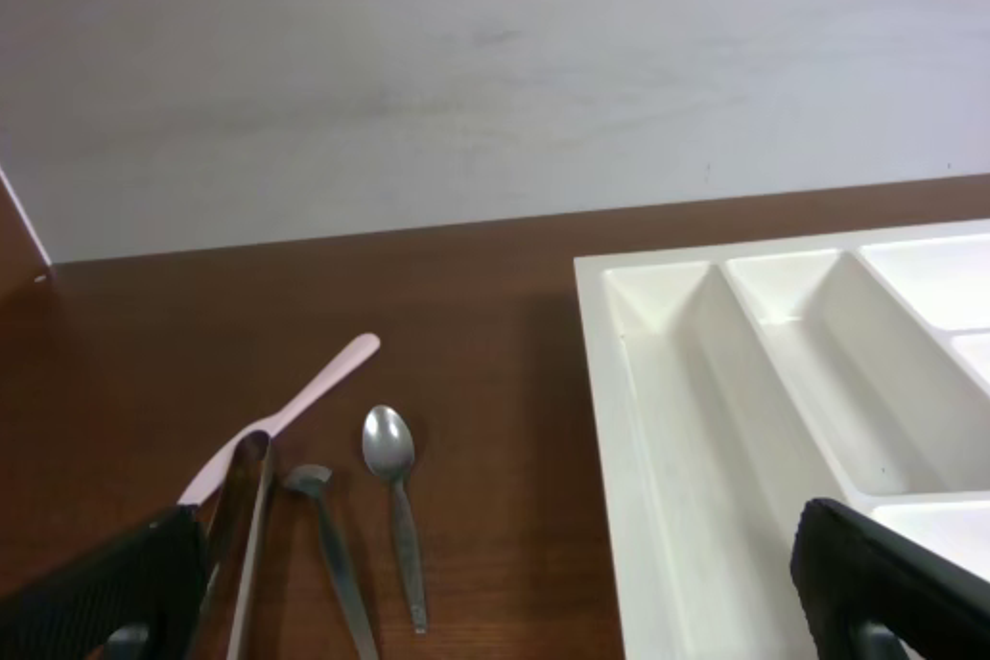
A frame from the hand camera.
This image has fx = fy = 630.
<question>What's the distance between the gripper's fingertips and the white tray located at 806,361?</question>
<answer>around 13.4 in</answer>
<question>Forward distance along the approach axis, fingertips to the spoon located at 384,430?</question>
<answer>around 7.9 in</answer>
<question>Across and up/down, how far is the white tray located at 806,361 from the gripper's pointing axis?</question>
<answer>7.3 in to the right, 4.8 in down</answer>
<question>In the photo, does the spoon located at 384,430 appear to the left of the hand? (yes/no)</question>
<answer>yes</answer>
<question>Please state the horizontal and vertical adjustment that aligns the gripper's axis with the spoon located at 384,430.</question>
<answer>2.5 in to the left, 5.0 in down</answer>
